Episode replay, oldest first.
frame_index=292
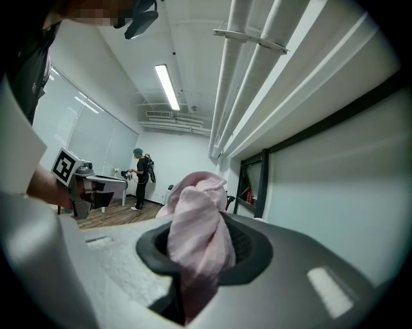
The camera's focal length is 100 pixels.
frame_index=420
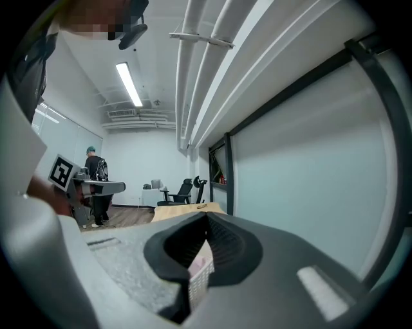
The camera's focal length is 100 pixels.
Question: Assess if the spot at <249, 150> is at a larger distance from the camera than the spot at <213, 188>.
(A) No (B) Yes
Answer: A

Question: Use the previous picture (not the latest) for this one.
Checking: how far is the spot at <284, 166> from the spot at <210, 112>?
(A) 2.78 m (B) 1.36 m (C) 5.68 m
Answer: A

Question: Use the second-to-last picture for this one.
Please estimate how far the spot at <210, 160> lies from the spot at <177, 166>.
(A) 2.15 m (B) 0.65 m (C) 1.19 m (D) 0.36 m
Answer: C

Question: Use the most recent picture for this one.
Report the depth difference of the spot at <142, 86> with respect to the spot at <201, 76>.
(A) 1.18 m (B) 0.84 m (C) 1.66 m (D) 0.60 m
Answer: A

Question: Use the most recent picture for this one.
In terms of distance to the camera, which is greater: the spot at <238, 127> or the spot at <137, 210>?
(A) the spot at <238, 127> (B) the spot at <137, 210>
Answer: B

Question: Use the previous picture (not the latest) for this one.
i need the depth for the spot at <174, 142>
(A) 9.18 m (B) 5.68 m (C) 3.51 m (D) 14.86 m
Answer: C

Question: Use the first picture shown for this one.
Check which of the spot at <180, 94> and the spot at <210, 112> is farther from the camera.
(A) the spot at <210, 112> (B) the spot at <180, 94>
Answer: A

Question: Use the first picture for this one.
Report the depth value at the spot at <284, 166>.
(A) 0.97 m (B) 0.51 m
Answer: A

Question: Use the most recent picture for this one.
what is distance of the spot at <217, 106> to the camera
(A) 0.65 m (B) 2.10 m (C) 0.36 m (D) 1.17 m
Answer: D

